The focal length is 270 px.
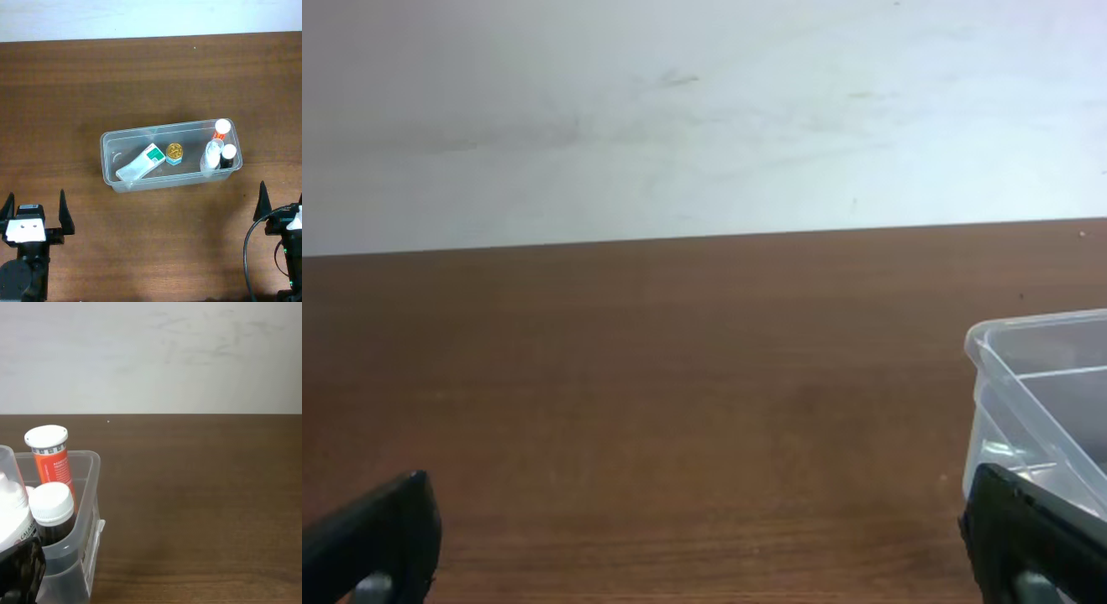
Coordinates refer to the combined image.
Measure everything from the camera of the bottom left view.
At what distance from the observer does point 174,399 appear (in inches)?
24.30

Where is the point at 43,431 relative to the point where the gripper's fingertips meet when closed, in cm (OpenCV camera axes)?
(-10.0, -5.3, 14.8)

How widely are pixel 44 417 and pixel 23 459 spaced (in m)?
0.359

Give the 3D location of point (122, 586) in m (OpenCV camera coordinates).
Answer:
(-0.027, 0.129, 0.268)

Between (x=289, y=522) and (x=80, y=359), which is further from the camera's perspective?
(x=80, y=359)

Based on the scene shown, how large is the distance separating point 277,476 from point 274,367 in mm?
279

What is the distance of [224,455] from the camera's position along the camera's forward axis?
0.464 meters

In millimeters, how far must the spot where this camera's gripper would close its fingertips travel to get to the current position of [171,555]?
215

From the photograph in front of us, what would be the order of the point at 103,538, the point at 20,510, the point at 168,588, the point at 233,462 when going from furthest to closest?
the point at 233,462, the point at 103,538, the point at 168,588, the point at 20,510

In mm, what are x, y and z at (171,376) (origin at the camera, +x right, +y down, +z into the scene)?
(46, -167, 591)

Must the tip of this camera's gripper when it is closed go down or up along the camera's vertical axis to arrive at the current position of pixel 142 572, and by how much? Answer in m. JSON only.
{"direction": "down", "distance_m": 0.087}

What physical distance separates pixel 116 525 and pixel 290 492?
0.247m

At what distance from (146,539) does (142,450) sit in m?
0.202

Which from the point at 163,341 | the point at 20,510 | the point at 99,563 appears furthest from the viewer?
the point at 163,341

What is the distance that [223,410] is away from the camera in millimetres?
622

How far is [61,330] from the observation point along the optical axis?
0.558m

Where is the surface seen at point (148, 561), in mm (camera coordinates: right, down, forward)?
(-2, 115, 290)

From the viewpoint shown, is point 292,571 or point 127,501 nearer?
point 292,571

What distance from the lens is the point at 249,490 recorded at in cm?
38.1

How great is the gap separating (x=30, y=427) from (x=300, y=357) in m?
0.587

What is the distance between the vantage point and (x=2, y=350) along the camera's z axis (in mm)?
583

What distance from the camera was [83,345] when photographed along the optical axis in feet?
1.868

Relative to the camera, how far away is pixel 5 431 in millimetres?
575

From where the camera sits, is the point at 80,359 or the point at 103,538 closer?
the point at 103,538

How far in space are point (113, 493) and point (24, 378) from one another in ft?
1.251

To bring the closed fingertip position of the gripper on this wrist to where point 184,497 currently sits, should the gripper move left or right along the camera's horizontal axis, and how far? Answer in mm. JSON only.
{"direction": "right", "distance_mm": 39}

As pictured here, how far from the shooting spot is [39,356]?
0.585 metres
